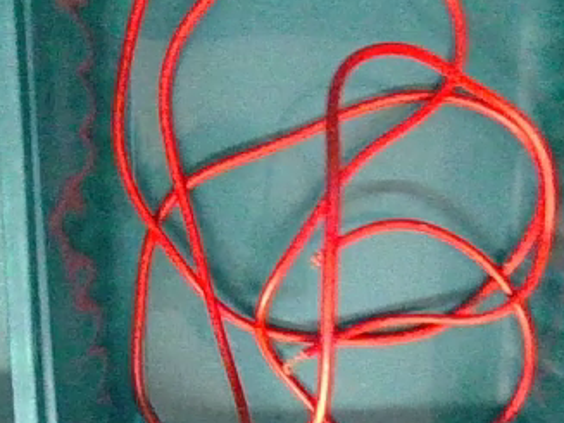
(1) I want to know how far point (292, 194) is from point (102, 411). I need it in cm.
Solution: 9.0cm
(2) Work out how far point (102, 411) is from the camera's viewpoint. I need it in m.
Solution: 0.196m
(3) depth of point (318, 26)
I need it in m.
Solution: 0.220m
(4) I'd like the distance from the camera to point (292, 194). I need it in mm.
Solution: 223mm
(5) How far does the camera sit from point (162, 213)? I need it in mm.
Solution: 217mm
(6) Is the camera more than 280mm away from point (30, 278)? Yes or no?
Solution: no
